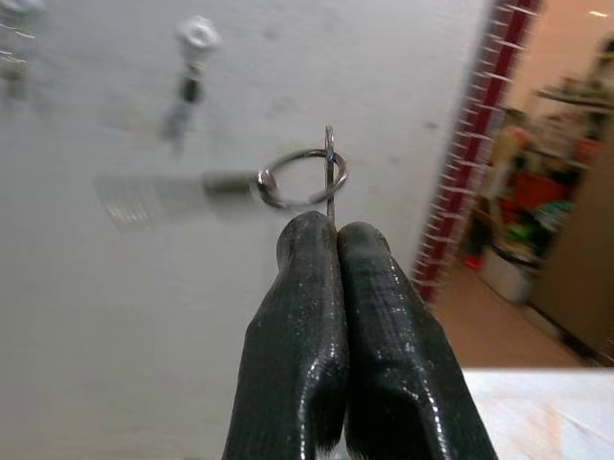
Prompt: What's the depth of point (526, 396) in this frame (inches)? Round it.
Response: 12

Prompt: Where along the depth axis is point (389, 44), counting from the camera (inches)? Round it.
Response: 25

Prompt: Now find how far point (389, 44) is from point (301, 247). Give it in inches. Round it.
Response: 26

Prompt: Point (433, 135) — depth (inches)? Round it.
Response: 28

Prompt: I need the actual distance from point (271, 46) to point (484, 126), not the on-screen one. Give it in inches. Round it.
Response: 16

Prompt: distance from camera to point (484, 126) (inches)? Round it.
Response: 28

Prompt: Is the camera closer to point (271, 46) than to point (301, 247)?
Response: no

